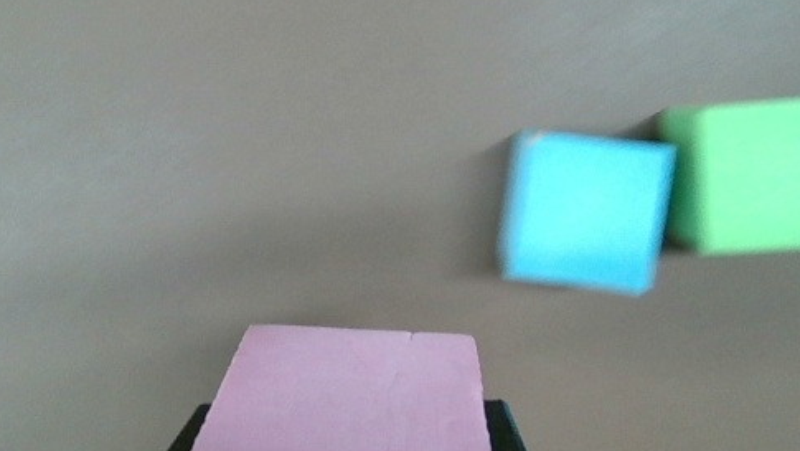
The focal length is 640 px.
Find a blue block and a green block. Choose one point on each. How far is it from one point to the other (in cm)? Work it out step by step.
Blue block: pixel (586, 199), depth ≈ 26.3 cm
Green block: pixel (771, 172), depth ≈ 25.4 cm
Gap across the image ≈ 7.3 cm
Depth gap = 26.3 − 25.4 = 0.9 cm
Total distance = √(gap across the image² + depth gap²) = √(7.3² + 0.9²) = 7.4 cm
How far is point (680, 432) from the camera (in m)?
0.330
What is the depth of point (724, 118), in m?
0.255
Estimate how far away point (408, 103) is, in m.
0.327
